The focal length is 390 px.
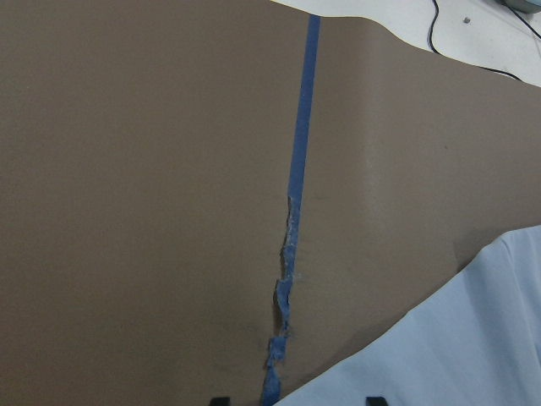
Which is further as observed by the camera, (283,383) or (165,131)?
(165,131)

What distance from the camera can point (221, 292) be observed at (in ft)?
0.603

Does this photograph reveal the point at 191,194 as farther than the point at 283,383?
Yes

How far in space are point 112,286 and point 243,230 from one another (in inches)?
2.61

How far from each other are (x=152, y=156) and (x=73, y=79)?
2.66 inches

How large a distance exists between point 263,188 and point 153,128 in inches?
2.72

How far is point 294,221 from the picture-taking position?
0.209 m

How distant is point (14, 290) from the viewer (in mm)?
166

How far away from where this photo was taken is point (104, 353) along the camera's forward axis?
0.162 metres

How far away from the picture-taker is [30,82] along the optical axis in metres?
0.216

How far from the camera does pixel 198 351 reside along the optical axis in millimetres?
170

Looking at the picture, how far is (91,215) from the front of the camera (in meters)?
0.188

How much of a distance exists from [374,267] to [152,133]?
14.0cm

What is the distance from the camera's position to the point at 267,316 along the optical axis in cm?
18.3

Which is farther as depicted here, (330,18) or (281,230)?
(330,18)

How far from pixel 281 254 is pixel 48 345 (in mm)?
109

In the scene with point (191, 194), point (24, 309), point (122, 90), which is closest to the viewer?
point (24, 309)

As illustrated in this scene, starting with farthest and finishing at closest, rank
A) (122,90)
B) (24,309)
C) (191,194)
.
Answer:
(122,90) > (191,194) > (24,309)

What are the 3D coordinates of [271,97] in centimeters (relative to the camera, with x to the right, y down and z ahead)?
(0.1, -6.7, 24.6)

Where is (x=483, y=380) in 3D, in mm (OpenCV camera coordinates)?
(103, 85, 189)

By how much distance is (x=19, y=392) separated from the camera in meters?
0.150

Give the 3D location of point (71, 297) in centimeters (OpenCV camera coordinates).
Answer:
(-8.6, 4.0, 17.0)

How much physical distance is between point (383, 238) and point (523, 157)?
13.3cm
